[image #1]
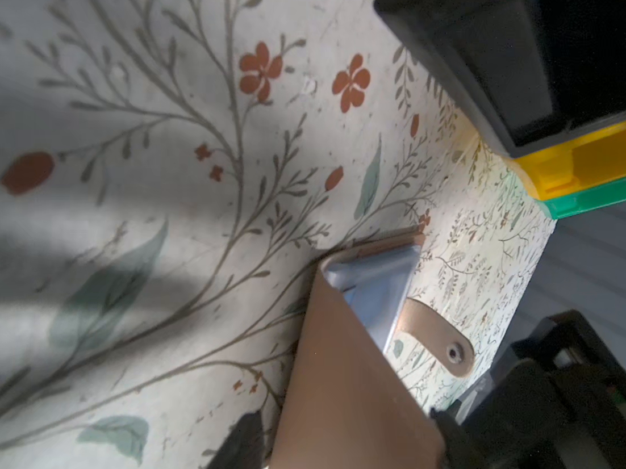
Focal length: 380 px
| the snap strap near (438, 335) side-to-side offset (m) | 0.054 right |
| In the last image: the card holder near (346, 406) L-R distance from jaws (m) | 0.002 right |
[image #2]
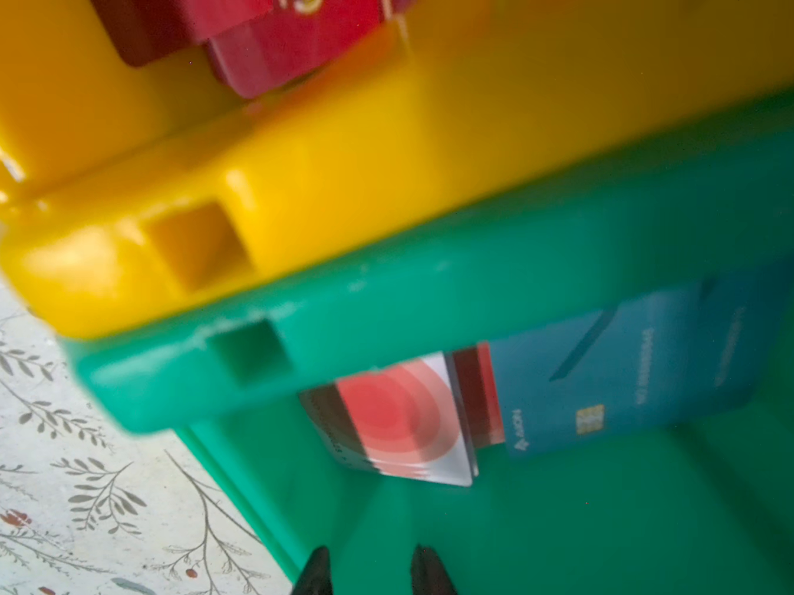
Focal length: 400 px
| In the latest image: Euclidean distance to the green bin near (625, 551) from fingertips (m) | 0.072 |
